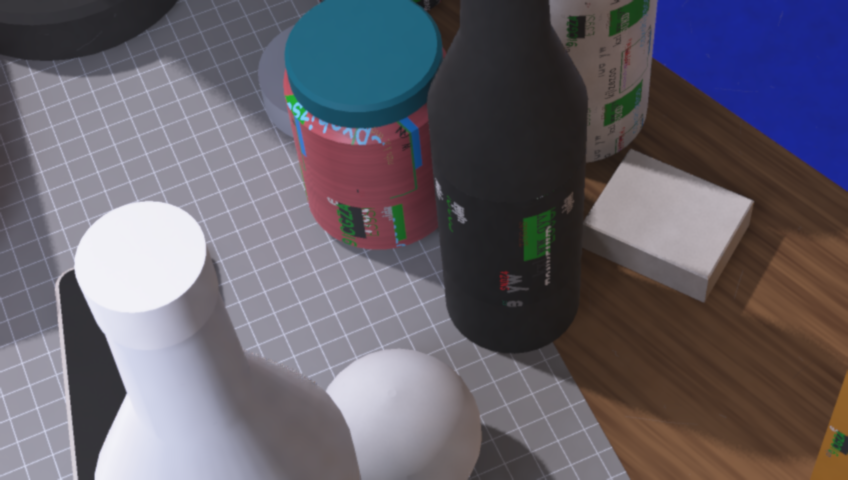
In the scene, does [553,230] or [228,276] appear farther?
[228,276]

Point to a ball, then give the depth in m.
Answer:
(408, 417), 0.591 m

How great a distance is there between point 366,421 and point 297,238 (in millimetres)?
148

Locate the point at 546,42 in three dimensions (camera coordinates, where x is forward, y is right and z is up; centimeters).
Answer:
(54.0, 4.2, 6.8)

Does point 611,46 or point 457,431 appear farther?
point 611,46

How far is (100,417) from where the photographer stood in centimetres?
66.3

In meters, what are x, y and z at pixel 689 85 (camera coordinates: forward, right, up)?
(0.754, 0.129, 0.075)

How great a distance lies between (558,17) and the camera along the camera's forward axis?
64.2cm

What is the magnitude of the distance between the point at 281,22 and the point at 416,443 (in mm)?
284

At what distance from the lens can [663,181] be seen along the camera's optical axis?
0.699m

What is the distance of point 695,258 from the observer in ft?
2.216

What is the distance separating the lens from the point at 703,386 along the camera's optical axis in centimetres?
66.4

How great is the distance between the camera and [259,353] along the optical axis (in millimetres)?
685

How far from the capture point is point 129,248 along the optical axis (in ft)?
1.164

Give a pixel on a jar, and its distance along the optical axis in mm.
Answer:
(365, 118), 629 mm

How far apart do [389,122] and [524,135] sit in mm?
94

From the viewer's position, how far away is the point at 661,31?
74.79 inches

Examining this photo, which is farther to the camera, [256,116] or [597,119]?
[256,116]

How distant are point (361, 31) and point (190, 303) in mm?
312
